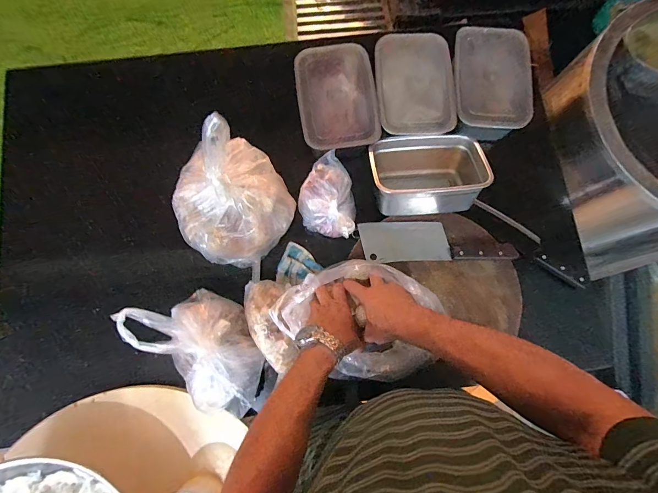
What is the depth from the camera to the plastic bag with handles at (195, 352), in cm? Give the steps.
Edges: (124, 307), (242, 416)
Real size parallel to the image plane ~ 26.7 cm
Apparent size = sqrt((242 - 124)**2 + (416 - 307)**2) = 161 px
Focal length ~ 340 px
Distance from the camera = focal length * real size / apparent size = 340 * 26.7 / 161 = 56.4 cm
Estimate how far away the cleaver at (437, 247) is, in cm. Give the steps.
Edges: (363, 253), (515, 249)
Real size parallel to the image plane ~ 30.0 cm
Apparent size = sqrt((515 - 363)**2 + (253 - 249)**2) = 152 px
Distance from the camera = focal length * real size / apparent size = 340 * 30.0 / 152 = 67.1 cm
